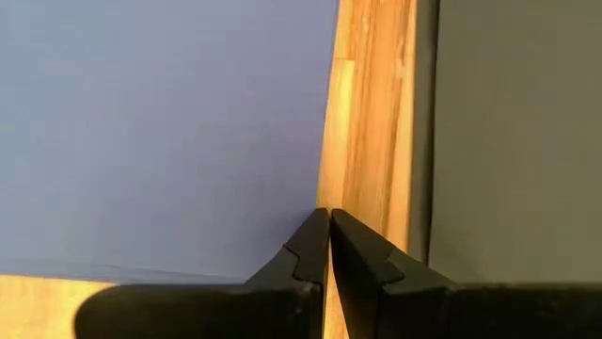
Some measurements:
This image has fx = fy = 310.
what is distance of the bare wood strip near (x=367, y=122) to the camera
4.5 inches
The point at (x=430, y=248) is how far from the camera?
4.6 inches
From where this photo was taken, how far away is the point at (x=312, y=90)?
4.4 inches
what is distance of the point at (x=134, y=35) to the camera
4.1 inches
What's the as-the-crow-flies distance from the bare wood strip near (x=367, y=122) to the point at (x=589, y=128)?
3.7 inches
